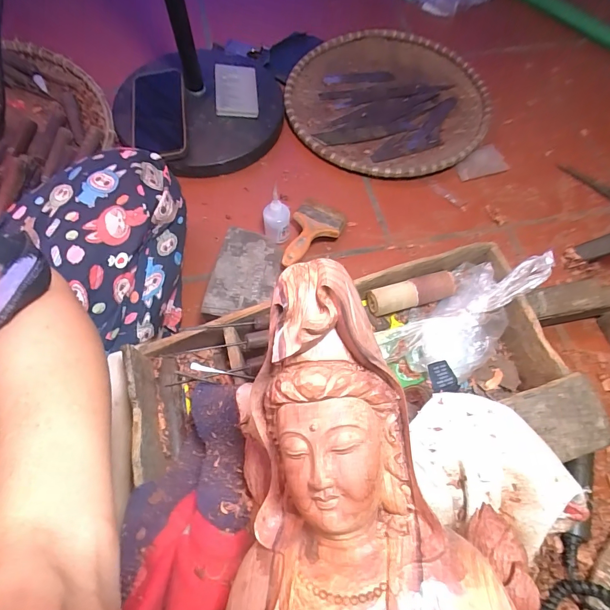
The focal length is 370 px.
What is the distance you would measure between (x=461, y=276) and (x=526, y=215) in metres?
0.242

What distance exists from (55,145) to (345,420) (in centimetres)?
62.7

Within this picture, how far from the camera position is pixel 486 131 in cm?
59.6

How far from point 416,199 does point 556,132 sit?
297 mm

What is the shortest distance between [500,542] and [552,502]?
3.98 inches

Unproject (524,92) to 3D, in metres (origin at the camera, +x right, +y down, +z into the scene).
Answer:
(0.390, -0.376, 0.663)

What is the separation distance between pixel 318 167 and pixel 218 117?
16.7 cm

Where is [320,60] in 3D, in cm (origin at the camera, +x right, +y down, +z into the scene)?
(2.7, -42.7, 65.4)

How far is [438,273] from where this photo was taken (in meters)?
0.410

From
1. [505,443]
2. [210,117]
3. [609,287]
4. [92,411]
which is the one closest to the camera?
[92,411]

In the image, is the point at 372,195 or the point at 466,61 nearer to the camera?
the point at 372,195

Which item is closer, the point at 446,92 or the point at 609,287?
the point at 609,287

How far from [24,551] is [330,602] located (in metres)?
0.123

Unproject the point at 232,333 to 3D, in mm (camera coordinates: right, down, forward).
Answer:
(-72, 29, 369)

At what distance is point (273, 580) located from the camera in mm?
175

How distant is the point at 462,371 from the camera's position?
37.6 cm

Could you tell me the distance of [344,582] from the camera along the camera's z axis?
0.159 meters

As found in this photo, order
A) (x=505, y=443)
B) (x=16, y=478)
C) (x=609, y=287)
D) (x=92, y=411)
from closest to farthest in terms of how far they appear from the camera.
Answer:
(x=16, y=478), (x=92, y=411), (x=505, y=443), (x=609, y=287)

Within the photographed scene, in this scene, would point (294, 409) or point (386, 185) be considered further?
point (386, 185)

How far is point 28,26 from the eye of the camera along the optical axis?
79.0 cm

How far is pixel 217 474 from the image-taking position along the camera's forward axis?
10.75 inches

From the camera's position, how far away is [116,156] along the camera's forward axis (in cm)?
39.7

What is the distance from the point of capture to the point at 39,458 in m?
0.181
